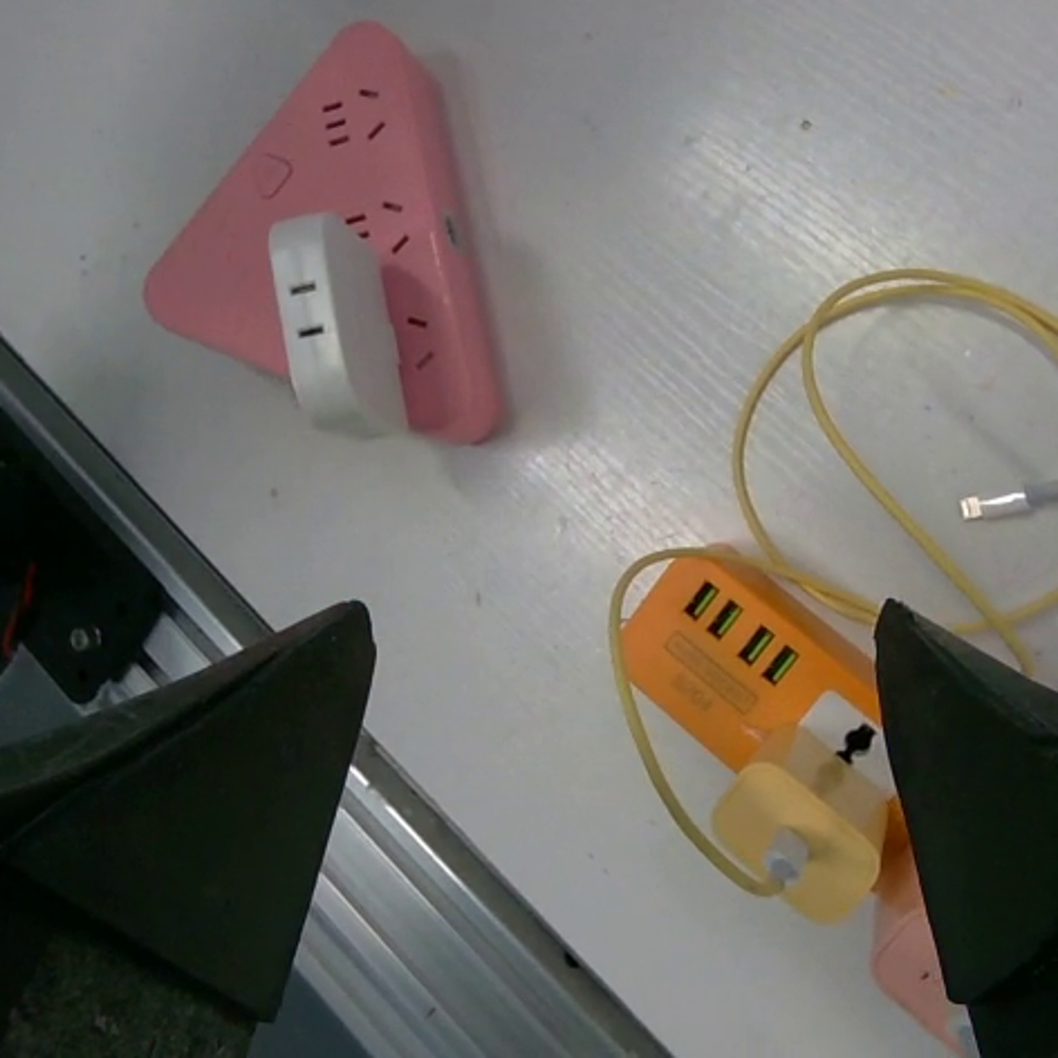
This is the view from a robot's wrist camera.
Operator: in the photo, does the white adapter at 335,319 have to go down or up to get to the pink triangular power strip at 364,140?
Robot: up
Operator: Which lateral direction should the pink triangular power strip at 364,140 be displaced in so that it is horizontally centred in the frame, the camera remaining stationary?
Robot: right
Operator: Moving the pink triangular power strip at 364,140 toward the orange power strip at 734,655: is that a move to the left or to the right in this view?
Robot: right
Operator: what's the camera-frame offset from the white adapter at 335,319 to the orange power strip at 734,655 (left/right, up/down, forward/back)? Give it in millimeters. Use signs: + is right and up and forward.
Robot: [+116, -99, +25]
